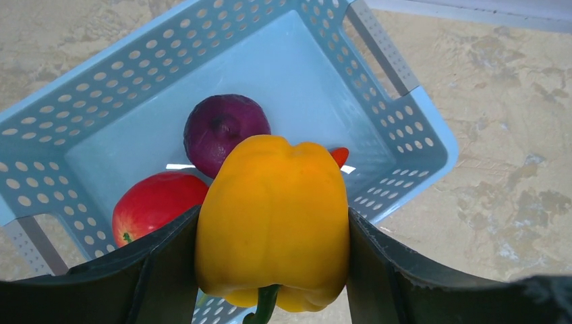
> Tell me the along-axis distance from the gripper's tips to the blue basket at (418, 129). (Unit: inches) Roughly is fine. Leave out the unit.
4
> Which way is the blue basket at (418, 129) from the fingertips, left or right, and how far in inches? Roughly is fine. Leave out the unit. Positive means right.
4
